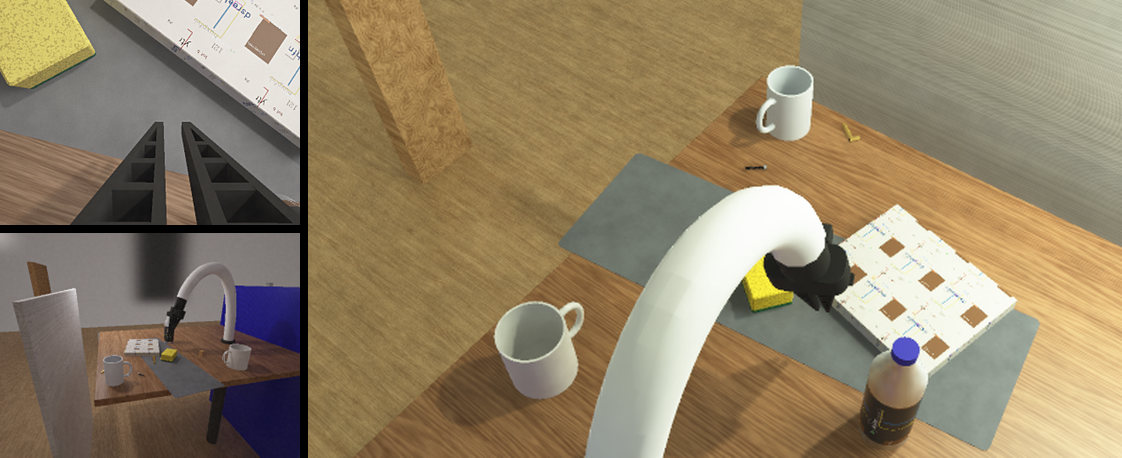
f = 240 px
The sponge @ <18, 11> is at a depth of 16 cm.
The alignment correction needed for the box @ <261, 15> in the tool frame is 8 cm right and 6 cm up.
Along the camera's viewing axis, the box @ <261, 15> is 20 cm out.
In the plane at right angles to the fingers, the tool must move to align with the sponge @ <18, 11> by 10 cm left and 6 cm up.
